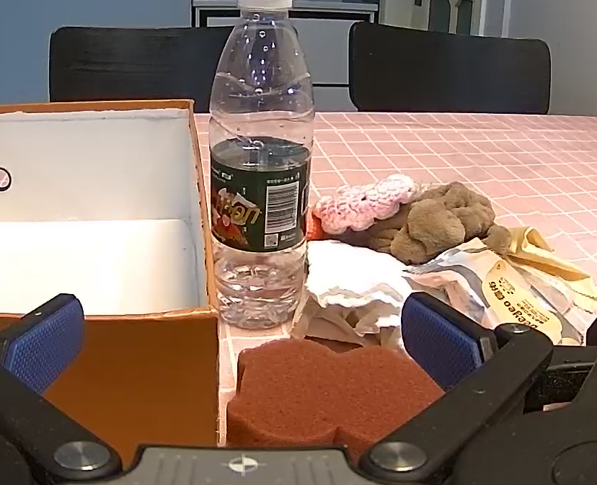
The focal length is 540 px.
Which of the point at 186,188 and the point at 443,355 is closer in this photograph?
the point at 443,355

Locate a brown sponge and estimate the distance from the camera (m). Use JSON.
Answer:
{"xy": [326, 386], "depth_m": 0.275}

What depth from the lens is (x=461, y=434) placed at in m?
0.070

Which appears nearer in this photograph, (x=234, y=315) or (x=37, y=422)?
(x=37, y=422)

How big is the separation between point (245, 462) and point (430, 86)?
0.938 m

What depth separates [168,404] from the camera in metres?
0.203

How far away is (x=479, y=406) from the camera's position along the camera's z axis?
7.6cm

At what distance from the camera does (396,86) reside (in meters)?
0.920

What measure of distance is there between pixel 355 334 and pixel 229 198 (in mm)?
115

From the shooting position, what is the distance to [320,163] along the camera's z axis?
63.7 centimetres

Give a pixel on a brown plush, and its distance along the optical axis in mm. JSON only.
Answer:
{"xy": [442, 217], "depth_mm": 398}

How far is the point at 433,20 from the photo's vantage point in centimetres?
187.0

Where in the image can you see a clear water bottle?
(259, 152)

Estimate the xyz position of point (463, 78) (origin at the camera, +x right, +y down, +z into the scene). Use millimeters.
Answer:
(303, -285, 907)

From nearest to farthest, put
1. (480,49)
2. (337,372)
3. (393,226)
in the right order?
(337,372) < (393,226) < (480,49)

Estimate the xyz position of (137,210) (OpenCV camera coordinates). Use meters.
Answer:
(-0.141, -0.027, 0.459)

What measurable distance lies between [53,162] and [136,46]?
42.7 centimetres

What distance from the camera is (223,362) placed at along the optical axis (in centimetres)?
33.2

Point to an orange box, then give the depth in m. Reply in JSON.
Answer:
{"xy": [143, 375], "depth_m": 0.193}

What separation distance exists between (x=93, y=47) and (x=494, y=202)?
62.3 cm

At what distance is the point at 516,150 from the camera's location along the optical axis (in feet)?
2.395
